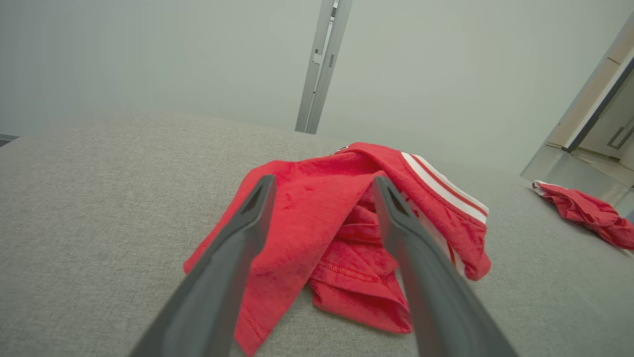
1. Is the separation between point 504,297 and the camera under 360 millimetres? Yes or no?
yes
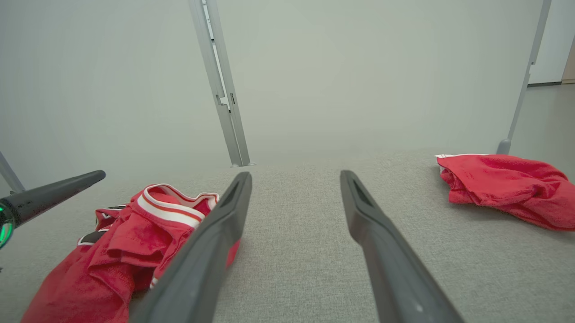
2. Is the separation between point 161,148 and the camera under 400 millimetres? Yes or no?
no
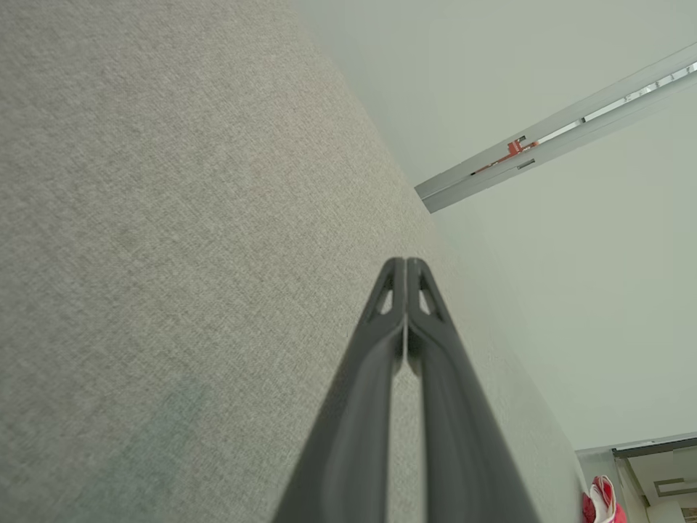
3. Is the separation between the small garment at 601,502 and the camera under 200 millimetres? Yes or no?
no
